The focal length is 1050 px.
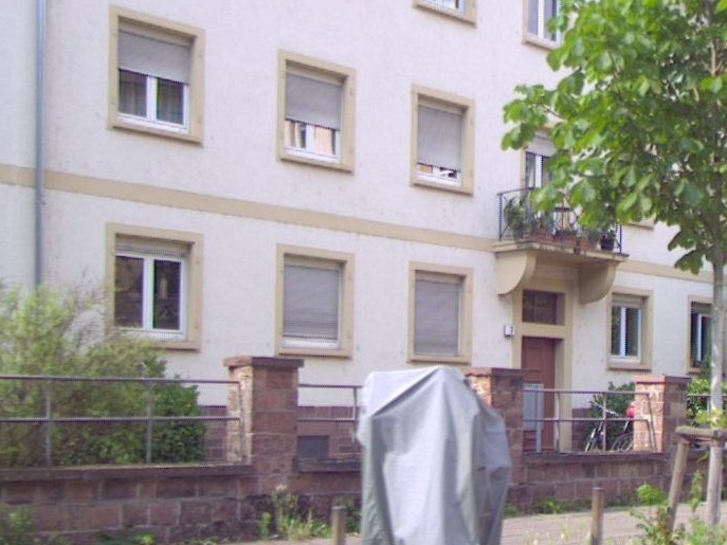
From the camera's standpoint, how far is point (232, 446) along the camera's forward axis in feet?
32.0

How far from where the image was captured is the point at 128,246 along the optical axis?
15.5 m

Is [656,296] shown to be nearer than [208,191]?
No

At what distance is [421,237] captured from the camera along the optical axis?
1854 cm

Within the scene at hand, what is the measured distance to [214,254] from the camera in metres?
16.1

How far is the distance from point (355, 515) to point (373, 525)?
0.35m

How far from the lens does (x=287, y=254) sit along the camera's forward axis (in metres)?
17.1

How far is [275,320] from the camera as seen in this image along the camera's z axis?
16.7 metres

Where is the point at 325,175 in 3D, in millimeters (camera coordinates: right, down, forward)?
(-585, -1498, 17509)

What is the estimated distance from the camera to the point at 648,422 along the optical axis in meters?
13.1

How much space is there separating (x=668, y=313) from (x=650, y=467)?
10.5m

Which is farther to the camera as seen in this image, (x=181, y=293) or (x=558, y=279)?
(x=558, y=279)

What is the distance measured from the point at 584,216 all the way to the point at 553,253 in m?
11.8

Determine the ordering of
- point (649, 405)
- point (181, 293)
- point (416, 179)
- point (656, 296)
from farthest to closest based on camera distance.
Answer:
point (656, 296), point (416, 179), point (181, 293), point (649, 405)

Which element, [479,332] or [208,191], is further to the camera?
[479,332]

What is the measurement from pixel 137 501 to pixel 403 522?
4479 millimetres

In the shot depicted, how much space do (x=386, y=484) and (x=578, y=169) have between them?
3.02m

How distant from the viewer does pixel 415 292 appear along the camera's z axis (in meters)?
18.4

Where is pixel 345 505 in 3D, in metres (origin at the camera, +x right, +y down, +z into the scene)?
(-0.08, 0.99, 4.60)

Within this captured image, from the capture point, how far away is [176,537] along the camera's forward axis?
29.1ft

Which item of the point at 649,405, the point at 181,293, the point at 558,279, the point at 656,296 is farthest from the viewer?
the point at 656,296

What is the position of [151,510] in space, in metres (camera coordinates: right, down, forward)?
(-1.76, 1.92, 8.78)

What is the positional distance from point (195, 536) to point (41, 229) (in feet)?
22.3
